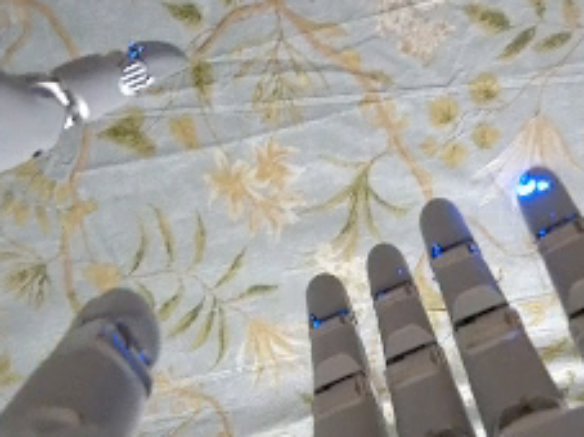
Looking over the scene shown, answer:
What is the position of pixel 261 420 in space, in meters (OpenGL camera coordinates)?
(-0.040, -0.256, -0.772)

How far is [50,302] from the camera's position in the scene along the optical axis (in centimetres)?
74.4

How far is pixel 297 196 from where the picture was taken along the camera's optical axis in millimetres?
680

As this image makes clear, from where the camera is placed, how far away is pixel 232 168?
2.226 ft

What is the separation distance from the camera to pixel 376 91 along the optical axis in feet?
2.102

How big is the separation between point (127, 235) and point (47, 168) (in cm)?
10.2

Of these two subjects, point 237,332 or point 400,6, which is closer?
point 400,6

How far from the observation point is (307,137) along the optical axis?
2.168 feet

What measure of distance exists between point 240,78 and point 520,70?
0.987 ft

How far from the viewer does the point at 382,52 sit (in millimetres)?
629

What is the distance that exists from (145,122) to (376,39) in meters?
0.260

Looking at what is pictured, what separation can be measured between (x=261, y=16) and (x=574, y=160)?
37.4 cm

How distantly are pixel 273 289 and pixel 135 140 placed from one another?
21.5 cm

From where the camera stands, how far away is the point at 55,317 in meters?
0.750

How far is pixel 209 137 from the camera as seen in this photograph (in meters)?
0.671

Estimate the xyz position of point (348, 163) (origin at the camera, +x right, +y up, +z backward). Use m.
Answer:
(0.068, 0.055, -0.665)

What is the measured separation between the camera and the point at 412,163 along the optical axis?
25.90 inches

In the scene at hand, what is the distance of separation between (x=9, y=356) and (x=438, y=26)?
2.075 feet

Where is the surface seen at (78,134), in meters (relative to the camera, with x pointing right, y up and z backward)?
(-0.222, 0.076, -0.683)
